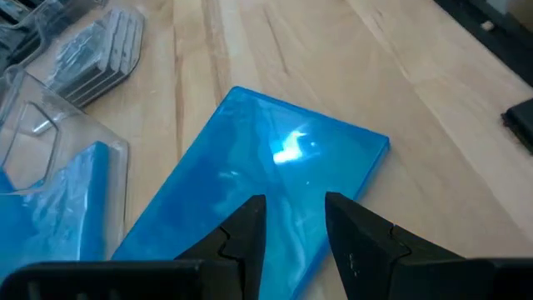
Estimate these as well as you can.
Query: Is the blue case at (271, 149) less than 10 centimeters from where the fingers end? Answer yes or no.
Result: Yes.
